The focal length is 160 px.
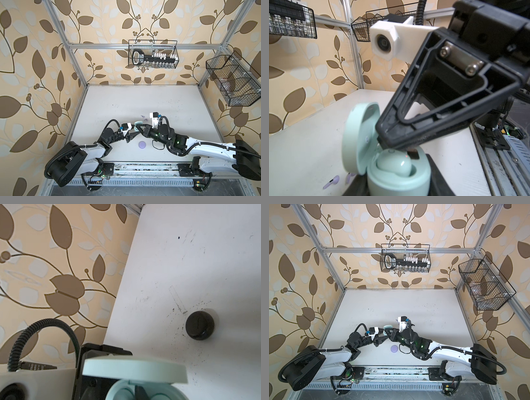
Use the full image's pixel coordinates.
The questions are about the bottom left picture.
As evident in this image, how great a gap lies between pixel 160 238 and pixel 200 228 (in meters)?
0.146

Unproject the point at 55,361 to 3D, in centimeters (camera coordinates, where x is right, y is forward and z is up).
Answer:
(-28.9, 58.2, -21.5)

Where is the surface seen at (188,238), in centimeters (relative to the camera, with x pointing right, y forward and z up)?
(14.0, 41.2, 14.5)

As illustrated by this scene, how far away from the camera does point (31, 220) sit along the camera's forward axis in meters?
0.544

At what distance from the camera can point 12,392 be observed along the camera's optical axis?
10.2 cm

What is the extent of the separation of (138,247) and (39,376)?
22.15 inches

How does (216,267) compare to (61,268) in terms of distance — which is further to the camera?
(61,268)

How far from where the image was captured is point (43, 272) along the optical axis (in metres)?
0.562

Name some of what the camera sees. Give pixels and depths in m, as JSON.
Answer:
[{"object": "shut black case", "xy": [199, 326], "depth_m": 0.287}]

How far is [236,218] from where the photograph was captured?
0.324 meters

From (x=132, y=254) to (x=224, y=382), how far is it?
1.680 ft

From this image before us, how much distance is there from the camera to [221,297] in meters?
0.295

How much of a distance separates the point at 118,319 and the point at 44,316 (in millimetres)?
278

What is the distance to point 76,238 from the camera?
24.79 inches

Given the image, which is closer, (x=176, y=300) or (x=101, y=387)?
(x=101, y=387)

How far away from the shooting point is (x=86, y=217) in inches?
25.74

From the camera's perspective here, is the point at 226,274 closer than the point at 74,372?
No

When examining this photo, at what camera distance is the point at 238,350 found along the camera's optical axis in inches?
9.73
